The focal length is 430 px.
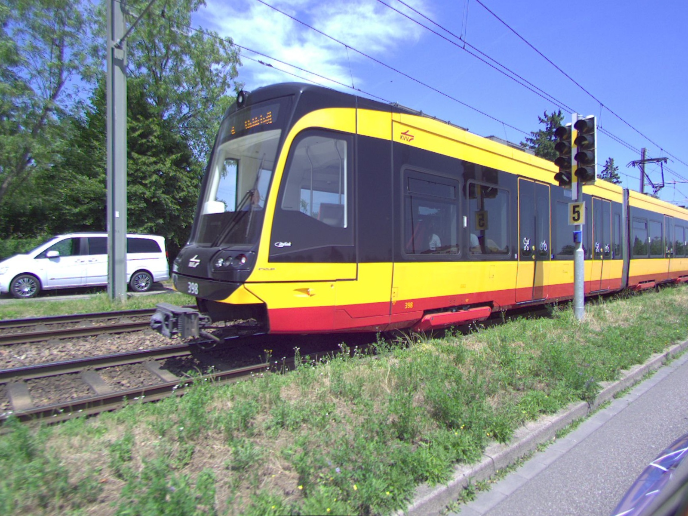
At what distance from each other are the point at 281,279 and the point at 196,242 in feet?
3.83

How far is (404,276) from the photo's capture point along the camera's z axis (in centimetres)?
598

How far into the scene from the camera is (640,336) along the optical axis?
6699mm

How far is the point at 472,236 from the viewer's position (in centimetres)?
757

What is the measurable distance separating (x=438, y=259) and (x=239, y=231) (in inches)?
123

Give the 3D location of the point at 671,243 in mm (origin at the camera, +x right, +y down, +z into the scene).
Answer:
(12871, -547, 17566)

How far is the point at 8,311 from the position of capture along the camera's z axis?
8067 millimetres

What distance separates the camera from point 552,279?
944 cm

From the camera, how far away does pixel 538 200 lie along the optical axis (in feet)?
30.8

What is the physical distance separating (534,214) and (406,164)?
3552mm

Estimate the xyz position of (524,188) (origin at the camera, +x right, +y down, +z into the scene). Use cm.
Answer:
(346, -128, 840)

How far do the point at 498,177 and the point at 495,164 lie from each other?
0.77 ft

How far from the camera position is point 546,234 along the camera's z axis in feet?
30.8

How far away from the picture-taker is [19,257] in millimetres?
11910

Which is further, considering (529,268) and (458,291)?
(529,268)

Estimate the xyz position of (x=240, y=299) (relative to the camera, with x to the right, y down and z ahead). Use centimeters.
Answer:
(-113, 43, 462)

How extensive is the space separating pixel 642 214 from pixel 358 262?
42.2ft

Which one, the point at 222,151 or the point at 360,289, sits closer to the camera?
the point at 360,289

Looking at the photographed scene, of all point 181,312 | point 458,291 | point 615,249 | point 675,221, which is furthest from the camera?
point 675,221

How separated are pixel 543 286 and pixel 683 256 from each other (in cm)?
1328

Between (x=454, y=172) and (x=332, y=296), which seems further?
(x=454, y=172)

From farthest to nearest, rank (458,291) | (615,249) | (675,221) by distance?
(675,221), (615,249), (458,291)

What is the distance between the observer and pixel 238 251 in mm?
4599
